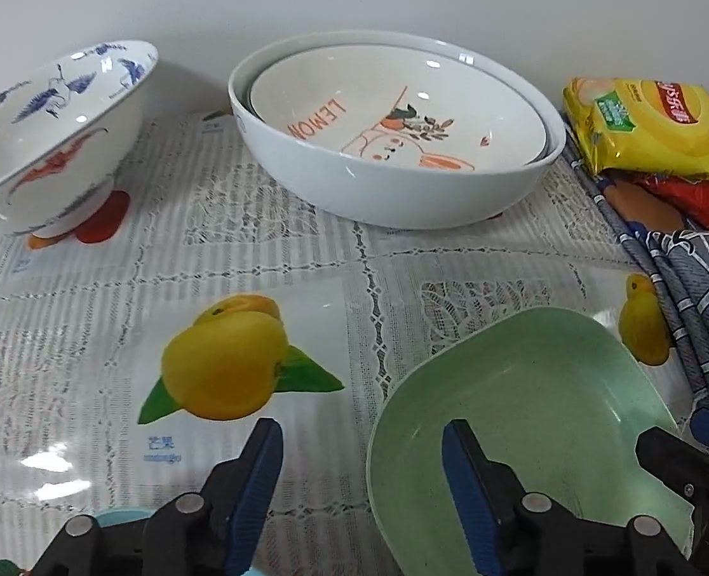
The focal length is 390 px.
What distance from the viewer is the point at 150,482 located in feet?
0.426

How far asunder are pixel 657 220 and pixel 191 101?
0.409m

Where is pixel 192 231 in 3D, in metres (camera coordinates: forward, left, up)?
(0.211, 0.093, 0.034)

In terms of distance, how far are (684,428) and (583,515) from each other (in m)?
0.100

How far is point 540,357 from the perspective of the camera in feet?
0.543

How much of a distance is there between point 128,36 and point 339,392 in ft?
1.029

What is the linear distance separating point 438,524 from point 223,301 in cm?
13.8

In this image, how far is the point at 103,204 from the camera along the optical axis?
0.224 m

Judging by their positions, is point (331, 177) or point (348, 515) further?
point (331, 177)

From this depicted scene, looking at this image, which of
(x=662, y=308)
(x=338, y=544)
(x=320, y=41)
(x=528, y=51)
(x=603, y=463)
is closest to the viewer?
(x=338, y=544)

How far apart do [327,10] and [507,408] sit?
0.304 m

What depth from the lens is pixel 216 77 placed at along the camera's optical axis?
28.1 cm

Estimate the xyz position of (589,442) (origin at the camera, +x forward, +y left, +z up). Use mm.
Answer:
(151, -112, -71)

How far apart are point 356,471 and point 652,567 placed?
0.118 m

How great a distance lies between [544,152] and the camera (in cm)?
19.2

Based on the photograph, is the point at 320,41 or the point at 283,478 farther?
the point at 320,41

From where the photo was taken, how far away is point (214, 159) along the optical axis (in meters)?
0.255

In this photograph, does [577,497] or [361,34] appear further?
[361,34]

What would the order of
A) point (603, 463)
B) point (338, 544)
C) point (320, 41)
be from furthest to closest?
point (320, 41) → point (603, 463) → point (338, 544)

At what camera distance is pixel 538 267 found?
8.38 inches

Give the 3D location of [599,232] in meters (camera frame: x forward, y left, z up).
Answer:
(0.248, -0.181, 0.046)

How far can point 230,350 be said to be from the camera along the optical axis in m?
0.161

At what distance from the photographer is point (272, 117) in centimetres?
22.1
